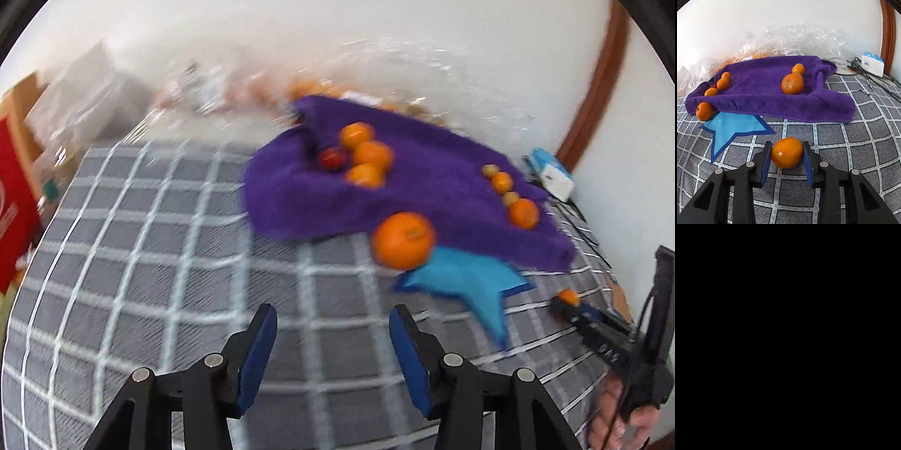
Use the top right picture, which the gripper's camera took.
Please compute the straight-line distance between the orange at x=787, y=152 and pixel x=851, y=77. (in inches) 9.8 in
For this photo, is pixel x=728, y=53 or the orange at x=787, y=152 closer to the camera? the orange at x=787, y=152
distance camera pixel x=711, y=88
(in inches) 8.6 in
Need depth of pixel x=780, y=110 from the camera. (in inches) 6.1 in
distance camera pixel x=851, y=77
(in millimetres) 232 mm
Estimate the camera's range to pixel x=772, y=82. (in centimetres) 24.0 cm
